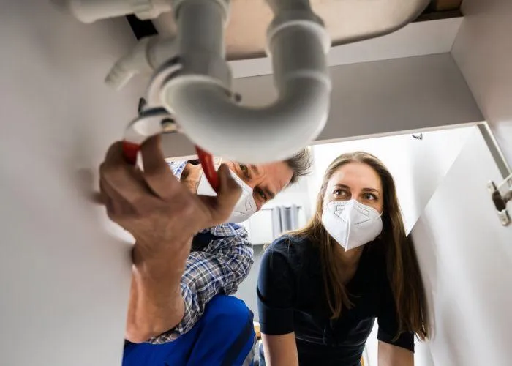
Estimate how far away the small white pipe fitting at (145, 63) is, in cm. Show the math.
Endpoints: (108, 85), (174, 36)
Physical span ≈ 8.7 cm
Span in pixels = sqrt((174 - 108)^2 + (85 - 36)^2) = 82 px
Focal length ≈ 390 px
Distance = focal length * physical span / span in pixels = 390 * 8.7 / 82 = 41.4 cm
